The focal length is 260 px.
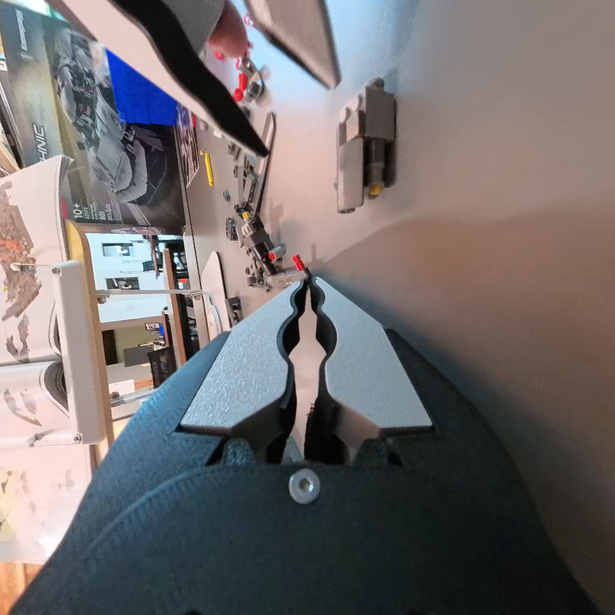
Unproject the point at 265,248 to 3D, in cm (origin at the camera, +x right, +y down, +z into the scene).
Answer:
(-3.2, -4.4, 19.3)

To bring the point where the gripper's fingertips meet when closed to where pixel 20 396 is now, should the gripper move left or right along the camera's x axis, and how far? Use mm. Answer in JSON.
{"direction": "left", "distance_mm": 318}

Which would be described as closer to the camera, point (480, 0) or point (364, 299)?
point (480, 0)

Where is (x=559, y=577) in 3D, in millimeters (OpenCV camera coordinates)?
(41, 44, 42)

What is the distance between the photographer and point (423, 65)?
0.282 ft

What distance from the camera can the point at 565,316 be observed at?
0.209 ft

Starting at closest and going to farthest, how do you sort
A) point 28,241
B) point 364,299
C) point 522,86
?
point 522,86, point 364,299, point 28,241

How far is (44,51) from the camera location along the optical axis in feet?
1.581

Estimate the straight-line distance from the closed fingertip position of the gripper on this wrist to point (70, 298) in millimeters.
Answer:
306

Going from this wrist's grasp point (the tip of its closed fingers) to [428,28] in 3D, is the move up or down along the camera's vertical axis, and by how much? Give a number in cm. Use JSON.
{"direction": "up", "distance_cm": 7.5}

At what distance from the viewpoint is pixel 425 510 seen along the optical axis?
0.151 feet

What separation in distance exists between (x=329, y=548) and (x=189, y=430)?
0.130ft

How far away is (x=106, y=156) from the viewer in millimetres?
535

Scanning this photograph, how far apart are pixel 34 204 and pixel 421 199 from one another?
456 mm

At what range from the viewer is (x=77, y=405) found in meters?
0.286

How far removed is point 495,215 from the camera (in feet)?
0.242

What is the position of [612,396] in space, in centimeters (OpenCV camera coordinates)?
(6.9, 2.0, 5.8)

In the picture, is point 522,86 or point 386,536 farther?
point 522,86

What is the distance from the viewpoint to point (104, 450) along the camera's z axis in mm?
304

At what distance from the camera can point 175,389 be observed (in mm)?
72

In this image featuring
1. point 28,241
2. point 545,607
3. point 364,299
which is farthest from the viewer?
point 28,241

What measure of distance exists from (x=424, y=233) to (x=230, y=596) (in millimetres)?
104

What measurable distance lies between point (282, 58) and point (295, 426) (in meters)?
0.256

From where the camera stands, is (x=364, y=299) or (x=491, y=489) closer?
(x=491, y=489)

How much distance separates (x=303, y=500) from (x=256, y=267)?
0.629 feet

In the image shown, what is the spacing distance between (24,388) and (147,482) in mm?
362

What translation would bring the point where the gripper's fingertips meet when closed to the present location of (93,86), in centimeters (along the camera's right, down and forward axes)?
(-43.2, -43.0, 36.9)
